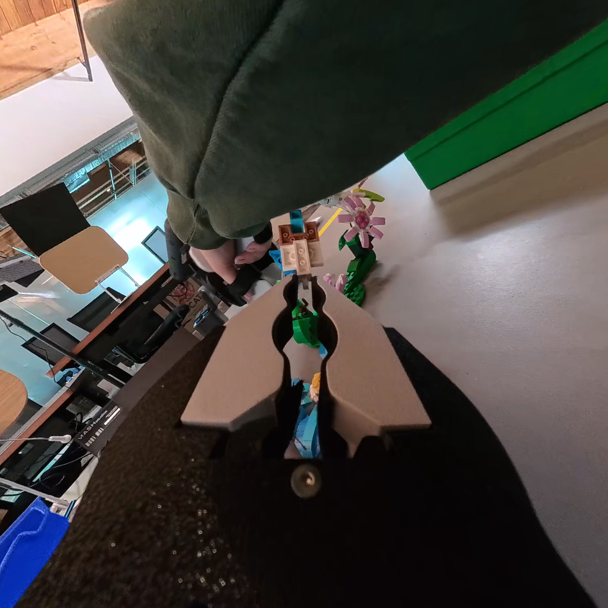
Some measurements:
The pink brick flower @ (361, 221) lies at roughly 0.288 meters from the camera.
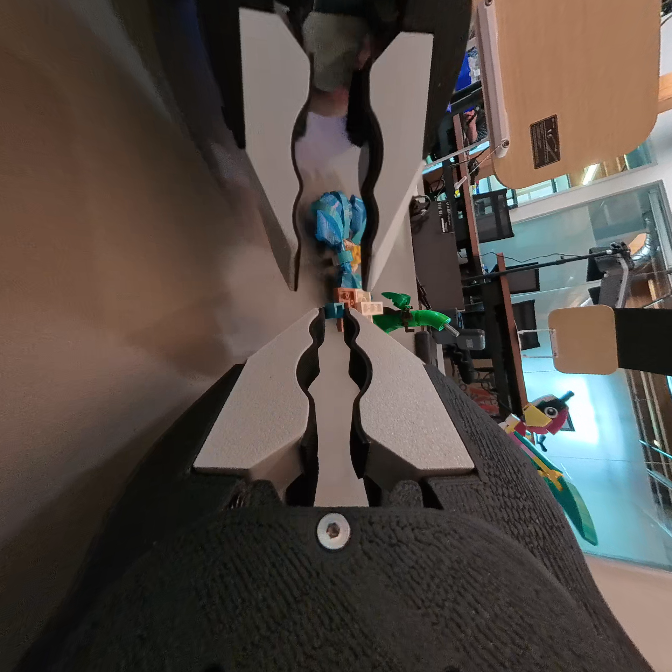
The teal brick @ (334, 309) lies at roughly 0.140 meters from the camera.
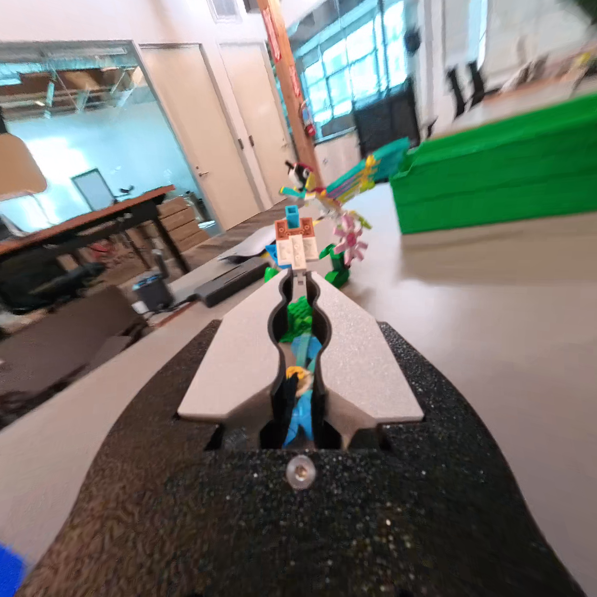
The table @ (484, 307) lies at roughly 0.231 meters from the camera.
